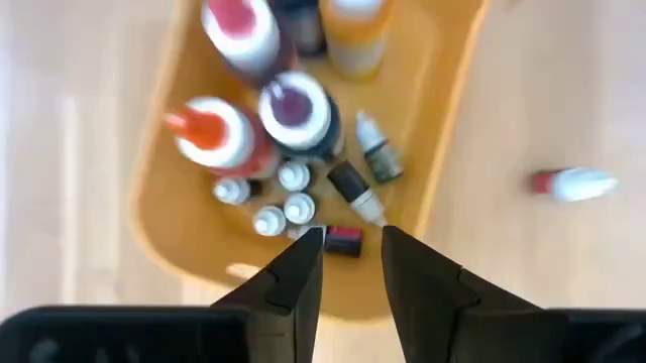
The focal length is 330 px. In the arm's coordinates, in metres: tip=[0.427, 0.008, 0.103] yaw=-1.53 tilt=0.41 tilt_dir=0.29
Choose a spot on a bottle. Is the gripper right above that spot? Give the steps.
Bottle: pixel (223, 140)
Spot straight below the gripper: (359, 221)
Offset right in the picture ~ -0.051 m
Offset up in the picture ~ 0.037 m
Picture right, in the arm's axes = (cos(yaw), sin(yaw)) = (cos(-1.53), sin(-1.53)) = (0.041, -0.999)
Picture up, in the arm's axes = (-sin(yaw), cos(yaw)) = (0.999, 0.041)
Move = offset right * picture right + offset up * picture up = -0.051 * (0.041, -0.999) + 0.037 * (0.999, 0.041) = (0.035, 0.052) m
New position = tip + move = (0.427, 0.008) + (0.035, 0.052) = (0.462, 0.060) m
Distance to move = sqrt(0.035**2 + 0.052**2) = 0.063 m
Lined up (within 0.02 m)? 0.063 >= 0.02, so no
